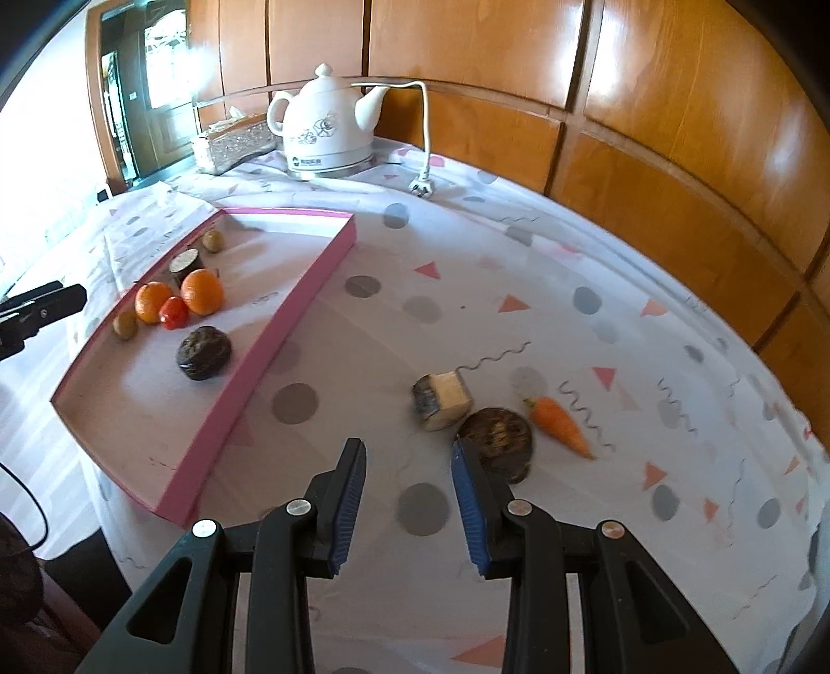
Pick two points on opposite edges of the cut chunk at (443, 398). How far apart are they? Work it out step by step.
True size ≈ 3.3 cm
Opposite edges: (415, 410), (466, 390)
Size in the image = √((466 - 415)² + (410 - 390)²) = 55 px
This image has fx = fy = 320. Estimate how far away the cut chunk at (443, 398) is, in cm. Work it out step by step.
Depth = focal length × true size / size in the image = 320 × 3.3 / 55 = 19.2 cm
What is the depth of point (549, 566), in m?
0.05
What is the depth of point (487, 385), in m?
0.22
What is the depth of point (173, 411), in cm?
18.0
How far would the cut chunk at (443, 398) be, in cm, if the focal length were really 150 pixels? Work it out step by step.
Depth = focal length × true size / size in the image = 150 × 3.3 / 55 = 9.0 cm
